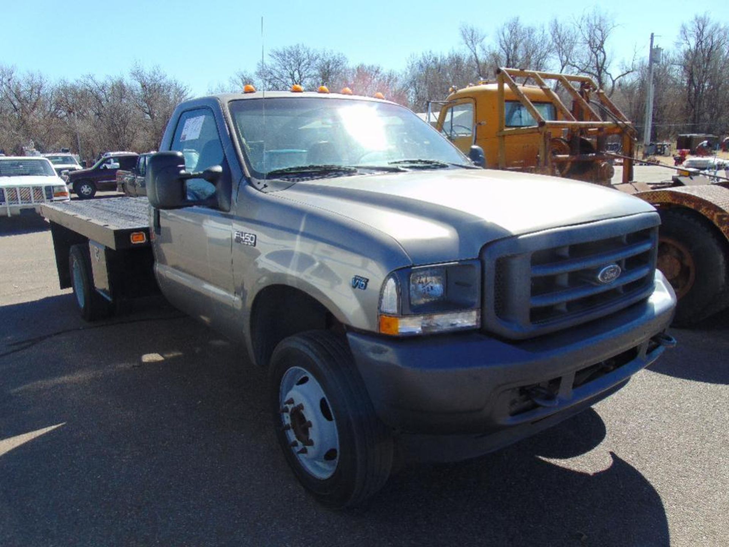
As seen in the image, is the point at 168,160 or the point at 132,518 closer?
the point at 132,518

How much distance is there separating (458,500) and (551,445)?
2.61 ft

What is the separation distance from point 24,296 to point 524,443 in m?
6.64

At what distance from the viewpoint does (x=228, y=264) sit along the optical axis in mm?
3418

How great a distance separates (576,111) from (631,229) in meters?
8.14

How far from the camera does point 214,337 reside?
18.0 feet

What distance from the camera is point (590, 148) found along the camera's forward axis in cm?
882

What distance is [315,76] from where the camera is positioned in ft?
161

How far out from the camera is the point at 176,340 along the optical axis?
17.8ft

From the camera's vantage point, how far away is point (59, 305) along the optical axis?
6.83 meters

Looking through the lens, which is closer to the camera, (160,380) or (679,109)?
(160,380)

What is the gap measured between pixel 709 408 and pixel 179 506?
3.29 m

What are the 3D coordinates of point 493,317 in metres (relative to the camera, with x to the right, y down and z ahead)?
(0.52, 0.18, 2.31)

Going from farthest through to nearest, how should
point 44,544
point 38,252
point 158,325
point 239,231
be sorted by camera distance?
point 38,252 → point 158,325 → point 239,231 → point 44,544

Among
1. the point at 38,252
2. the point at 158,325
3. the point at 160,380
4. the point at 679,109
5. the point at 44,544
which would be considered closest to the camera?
the point at 44,544

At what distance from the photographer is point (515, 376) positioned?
2205 millimetres

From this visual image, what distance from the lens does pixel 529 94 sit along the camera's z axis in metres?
9.64

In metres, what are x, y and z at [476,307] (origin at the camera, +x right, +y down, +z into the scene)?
(0.45, 0.14, 2.30)

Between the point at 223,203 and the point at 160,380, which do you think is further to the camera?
the point at 160,380

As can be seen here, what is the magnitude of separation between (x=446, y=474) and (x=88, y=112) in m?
59.0

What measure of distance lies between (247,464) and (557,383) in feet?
5.86

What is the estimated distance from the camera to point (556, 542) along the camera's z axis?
8.29ft

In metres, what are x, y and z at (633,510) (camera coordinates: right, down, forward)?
(1.28, 1.13, 2.74)
